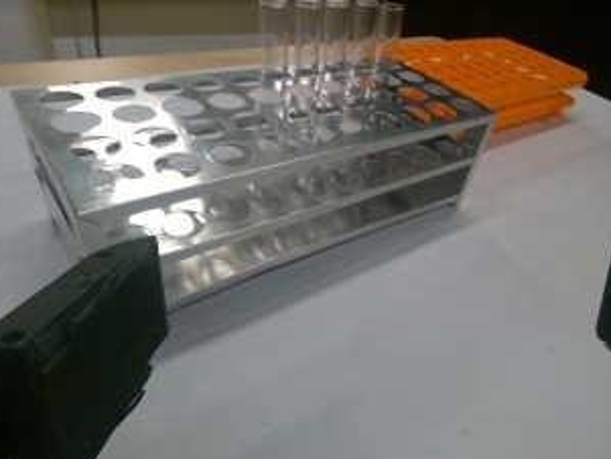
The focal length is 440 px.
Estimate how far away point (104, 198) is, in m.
0.156
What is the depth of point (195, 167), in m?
0.179
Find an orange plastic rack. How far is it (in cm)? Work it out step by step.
Location: (492, 68)
Endpoints: (411, 44), (562, 109)
Size in pixels = √((562 − 411)² + (109 − 44)²) = 164 px
Actual size ≈ 18.1 cm
Depth = focal length × actual size ÷ size in pixels = 440 × 18.1 ÷ 164 = 48.6 cm
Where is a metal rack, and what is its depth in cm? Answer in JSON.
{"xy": [228, 163], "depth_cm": 18.5}
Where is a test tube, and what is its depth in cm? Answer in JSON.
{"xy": [279, 29], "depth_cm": 25.6}
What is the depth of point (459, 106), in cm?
28.7
